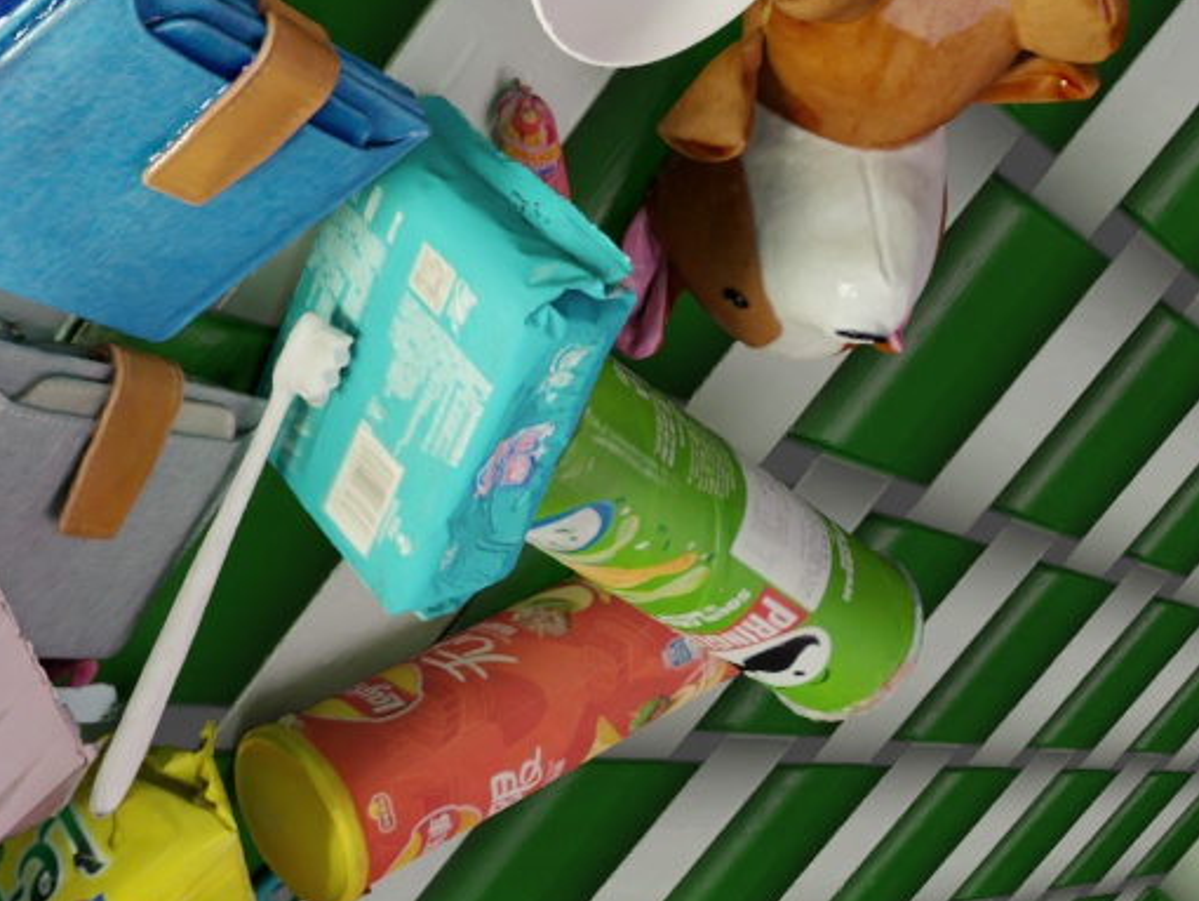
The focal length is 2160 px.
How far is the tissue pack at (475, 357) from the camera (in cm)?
62.2
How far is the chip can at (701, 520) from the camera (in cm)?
77.1
